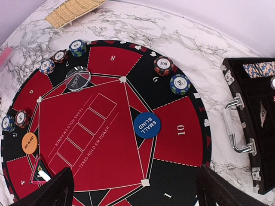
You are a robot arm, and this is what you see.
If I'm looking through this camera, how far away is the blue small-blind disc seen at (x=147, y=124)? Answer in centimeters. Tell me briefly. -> 26.1 centimetres, roughly.
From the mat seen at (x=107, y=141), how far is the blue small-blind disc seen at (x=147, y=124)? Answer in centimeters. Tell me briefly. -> ~7.7 centimetres
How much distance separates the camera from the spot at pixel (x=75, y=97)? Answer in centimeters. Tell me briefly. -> Estimated at 29.6 centimetres.
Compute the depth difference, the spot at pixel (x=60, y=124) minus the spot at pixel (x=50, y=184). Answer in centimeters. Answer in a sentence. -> The spot at pixel (x=60, y=124) is farther by 20.9 centimetres.
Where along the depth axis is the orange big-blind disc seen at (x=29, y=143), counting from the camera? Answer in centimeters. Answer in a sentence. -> The camera is 25.8 centimetres from the orange big-blind disc seen at (x=29, y=143).
